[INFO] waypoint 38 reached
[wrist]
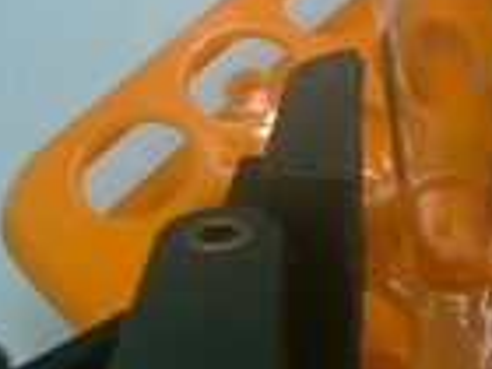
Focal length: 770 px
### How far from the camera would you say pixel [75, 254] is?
approx. 11.9 cm

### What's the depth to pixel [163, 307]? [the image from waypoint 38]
approx. 6.5 cm

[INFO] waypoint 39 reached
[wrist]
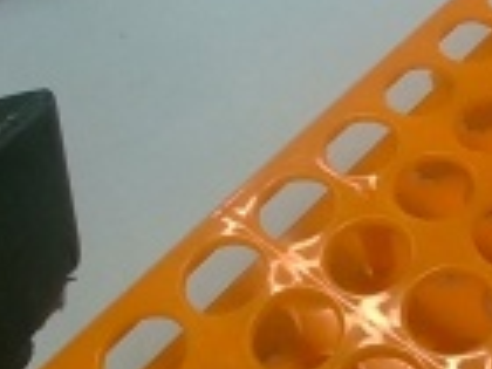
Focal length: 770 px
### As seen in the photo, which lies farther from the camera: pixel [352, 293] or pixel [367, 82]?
pixel [367, 82]

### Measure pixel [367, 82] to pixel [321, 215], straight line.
approx. 4.2 cm

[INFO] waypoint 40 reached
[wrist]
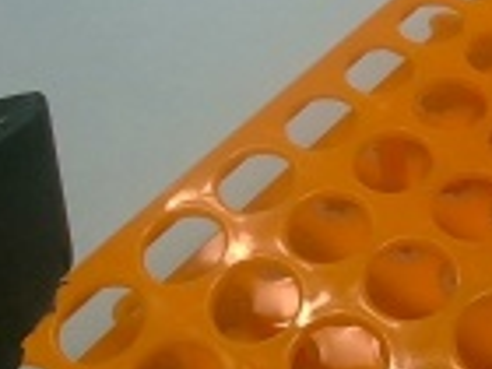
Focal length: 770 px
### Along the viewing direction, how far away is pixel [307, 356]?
approx. 15.2 cm

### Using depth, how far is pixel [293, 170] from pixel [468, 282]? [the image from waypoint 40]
approx. 5.0 cm

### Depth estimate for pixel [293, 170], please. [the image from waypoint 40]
approx. 18.0 cm

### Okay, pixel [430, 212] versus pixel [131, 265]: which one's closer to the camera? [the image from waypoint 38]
pixel [430, 212]

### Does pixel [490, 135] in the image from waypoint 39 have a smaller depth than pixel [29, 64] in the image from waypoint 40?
yes

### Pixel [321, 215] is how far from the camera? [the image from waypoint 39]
approx. 17.4 cm

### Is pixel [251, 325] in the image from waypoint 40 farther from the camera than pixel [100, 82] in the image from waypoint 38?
no

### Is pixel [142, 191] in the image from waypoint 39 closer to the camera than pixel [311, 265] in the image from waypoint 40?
no

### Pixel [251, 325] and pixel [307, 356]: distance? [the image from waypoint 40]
approx. 1.5 cm

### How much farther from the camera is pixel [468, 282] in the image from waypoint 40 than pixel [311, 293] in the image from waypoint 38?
7.3 cm

